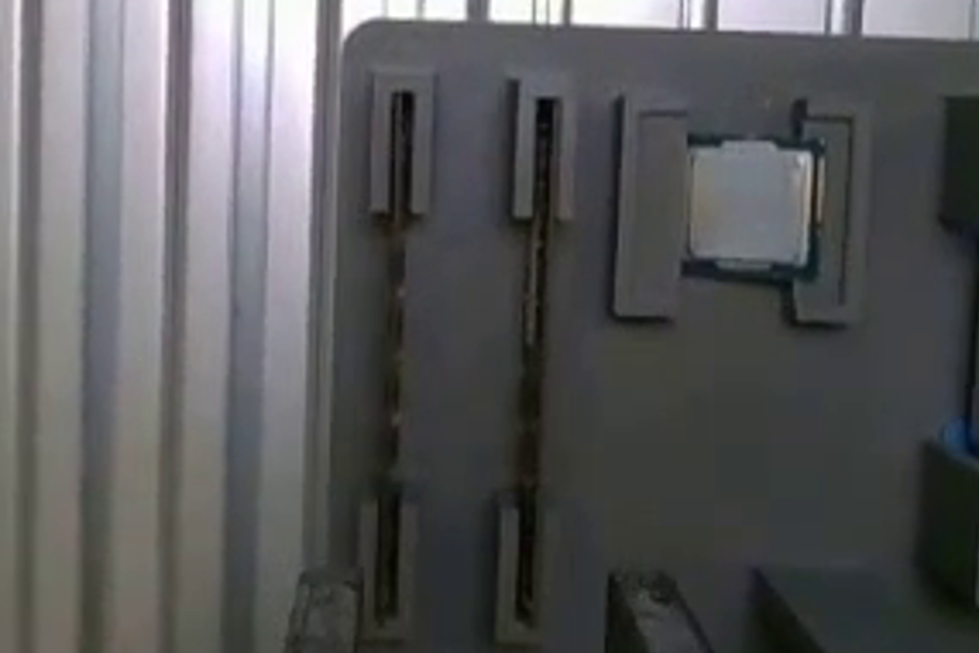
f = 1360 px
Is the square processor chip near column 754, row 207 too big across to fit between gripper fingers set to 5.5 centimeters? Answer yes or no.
no
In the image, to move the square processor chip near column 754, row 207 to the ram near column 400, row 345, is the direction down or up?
down
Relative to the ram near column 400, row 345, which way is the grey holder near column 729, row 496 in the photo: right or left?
right
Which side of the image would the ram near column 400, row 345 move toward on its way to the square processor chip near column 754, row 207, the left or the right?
right
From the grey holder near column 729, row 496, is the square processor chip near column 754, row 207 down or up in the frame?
up
